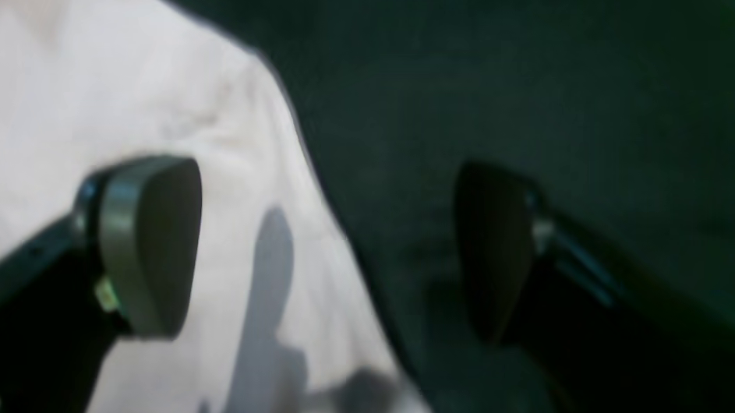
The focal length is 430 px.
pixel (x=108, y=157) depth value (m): 0.176
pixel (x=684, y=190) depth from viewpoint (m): 0.163
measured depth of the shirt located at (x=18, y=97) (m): 0.182
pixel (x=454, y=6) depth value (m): 0.173
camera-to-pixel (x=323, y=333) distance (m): 0.164
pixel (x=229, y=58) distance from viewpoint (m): 0.175
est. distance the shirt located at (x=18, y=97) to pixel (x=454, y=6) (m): 0.196
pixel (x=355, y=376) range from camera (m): 0.162
